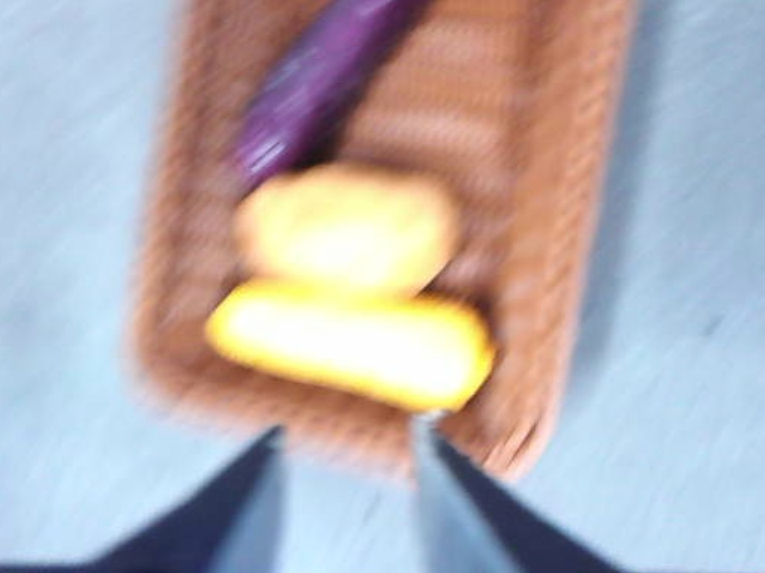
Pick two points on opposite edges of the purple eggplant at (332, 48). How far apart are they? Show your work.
True span ≈ 3.5 cm
Opposite edges: (307, 29), (368, 77)
Span in the image = sqrt((368 - 307)^2 + (77 - 29)^2) = 78 px
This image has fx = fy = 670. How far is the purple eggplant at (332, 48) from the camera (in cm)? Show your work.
Distance = focal length * true span / span in the image = 670 * 3.5 / 78 = 30.1 cm
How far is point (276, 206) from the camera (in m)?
0.292
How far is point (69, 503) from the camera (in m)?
0.394
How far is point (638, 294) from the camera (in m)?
0.322
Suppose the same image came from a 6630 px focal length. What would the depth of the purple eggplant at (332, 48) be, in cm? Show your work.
Distance = focal length * true span / span in the image = 6630 * 3.5 / 78 = 297.5 cm
